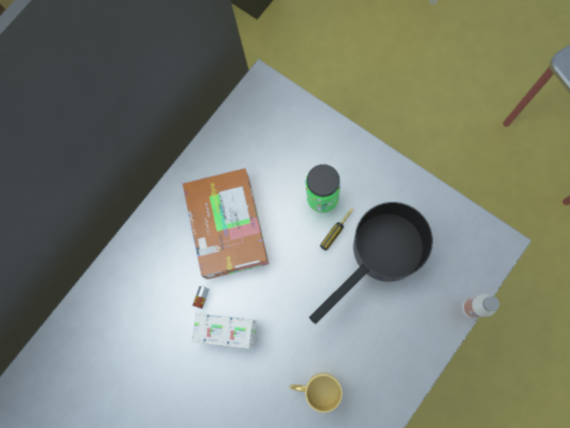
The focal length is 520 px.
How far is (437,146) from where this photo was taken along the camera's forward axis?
205.2 cm

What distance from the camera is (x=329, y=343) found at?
3.833ft

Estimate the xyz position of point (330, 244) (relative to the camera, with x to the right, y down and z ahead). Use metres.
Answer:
(0.107, 0.073, 1.208)

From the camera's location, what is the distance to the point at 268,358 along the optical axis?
3.837 feet

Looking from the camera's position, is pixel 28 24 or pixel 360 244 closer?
pixel 28 24

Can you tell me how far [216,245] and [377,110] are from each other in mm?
1173

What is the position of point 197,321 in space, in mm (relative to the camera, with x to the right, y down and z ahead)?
(-190, 236, 1128)

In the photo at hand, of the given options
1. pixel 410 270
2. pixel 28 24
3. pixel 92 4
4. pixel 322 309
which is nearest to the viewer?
pixel 28 24

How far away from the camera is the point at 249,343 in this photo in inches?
43.96

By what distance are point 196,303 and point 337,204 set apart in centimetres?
40.2

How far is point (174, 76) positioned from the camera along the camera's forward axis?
1.196 m

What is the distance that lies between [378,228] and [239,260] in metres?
0.336

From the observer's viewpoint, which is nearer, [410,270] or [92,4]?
[92,4]

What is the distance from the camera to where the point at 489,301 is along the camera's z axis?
1035 millimetres

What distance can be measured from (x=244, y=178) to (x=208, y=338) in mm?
372

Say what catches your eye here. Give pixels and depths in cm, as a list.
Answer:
- mug (321, 392): 113.9 cm
- bottle (480, 306): 105.7 cm
- box (224, 330): 111.9 cm

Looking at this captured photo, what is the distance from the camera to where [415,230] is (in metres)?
1.214

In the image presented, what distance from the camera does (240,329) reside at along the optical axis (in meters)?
1.118
